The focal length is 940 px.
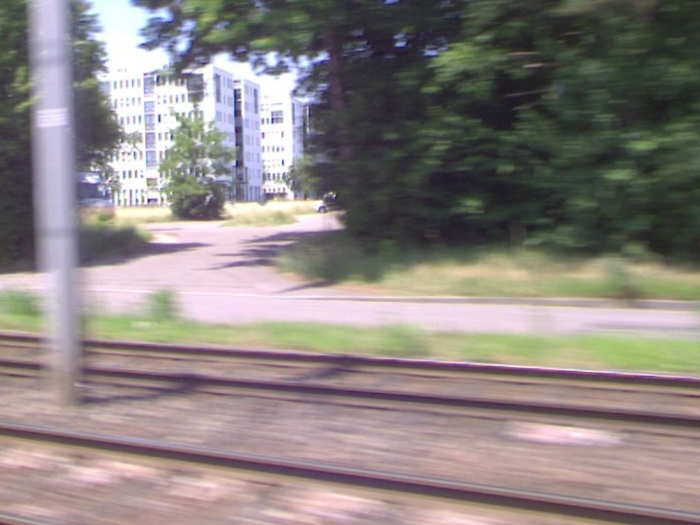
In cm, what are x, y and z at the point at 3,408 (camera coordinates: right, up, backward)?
(-280, -115, -731)

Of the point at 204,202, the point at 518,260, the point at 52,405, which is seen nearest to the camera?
the point at 52,405

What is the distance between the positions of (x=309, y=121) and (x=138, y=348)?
2006cm

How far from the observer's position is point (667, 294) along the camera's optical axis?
15265mm

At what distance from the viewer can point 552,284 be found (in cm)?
1613

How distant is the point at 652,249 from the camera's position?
18.2 meters

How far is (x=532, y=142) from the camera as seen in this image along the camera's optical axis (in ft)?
57.8

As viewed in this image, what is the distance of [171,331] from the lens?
1086cm

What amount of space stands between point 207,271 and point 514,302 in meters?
9.11

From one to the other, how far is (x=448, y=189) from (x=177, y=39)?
27.3ft

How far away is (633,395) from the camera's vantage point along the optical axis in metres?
7.98

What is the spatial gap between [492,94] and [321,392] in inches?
527

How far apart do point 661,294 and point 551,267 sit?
2.57m

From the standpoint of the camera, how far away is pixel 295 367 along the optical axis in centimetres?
920

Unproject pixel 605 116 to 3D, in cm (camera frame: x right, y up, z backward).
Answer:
(422, 238, -1663)

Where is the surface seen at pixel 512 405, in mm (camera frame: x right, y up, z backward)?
(1096, -957, -6824)

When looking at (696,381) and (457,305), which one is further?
(457,305)

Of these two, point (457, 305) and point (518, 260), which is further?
point (518, 260)

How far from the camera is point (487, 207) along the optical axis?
65.2ft

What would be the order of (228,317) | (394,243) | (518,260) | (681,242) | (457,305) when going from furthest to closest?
(394,243) > (518,260) > (681,242) > (457,305) > (228,317)

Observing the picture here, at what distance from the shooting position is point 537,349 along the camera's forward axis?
32.3 ft

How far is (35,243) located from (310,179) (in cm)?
857

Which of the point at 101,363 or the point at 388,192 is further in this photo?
the point at 388,192
